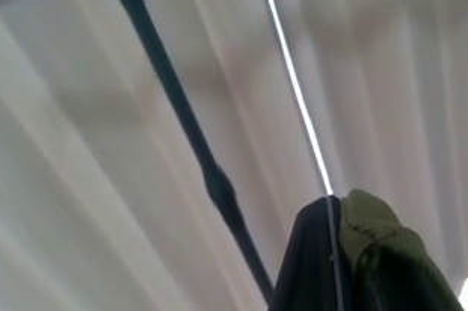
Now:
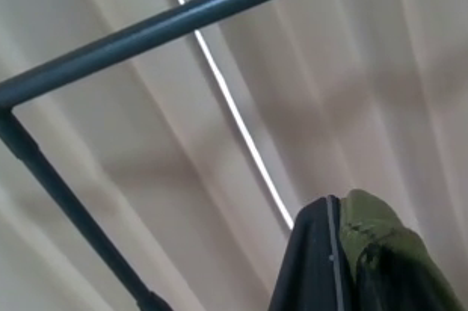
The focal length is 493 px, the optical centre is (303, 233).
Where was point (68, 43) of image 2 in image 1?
out of view
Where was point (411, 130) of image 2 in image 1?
[427, 47]
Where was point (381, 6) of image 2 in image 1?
out of view
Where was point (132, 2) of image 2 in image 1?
out of view
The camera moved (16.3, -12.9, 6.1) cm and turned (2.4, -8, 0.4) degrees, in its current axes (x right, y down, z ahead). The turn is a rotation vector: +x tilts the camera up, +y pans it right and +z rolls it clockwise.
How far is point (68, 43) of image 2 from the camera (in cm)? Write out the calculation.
Same point in image 1: out of view, so can't triangulate
Depth ≈ 67.5 cm
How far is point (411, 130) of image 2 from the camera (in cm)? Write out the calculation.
Same point in image 1: (427, 47)
Lens distortion: small
Without the rotation = (427, 47) rotated by (-2.4, 8, -0.4) degrees = (500, 61)
Parallax in x = 500 - 411 = 89 px
Pixels from centre = 500 - 303 = 197 px
Depth = (focal length × move right - pixels from centre × move ahead) / parallax = (493 × 16.3 - 197 × 6.1) / 89 = (8035.9 - 1201.7) / 89 = 6834.2 / 89 = 76.8 cm
